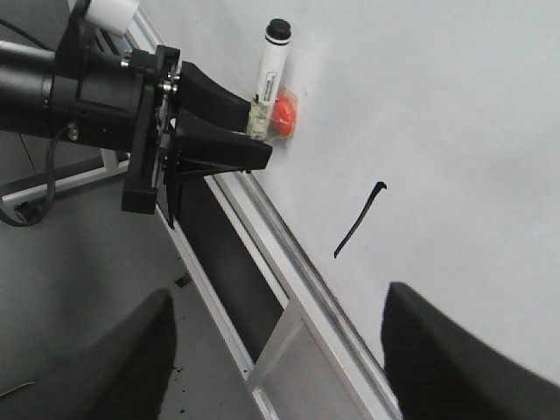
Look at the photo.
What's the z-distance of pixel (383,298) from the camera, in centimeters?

The camera is 28.3 centimeters from pixel (383,298).

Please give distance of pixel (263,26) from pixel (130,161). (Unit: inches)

Just about 5.2 inches.

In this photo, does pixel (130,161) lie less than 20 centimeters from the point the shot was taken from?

no

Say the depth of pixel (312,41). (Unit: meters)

Approximately 0.256 meters.

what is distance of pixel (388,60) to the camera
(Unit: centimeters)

It's roughly 21.2 centimeters from the lens.

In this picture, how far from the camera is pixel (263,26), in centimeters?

I'd say 29.6 centimeters.

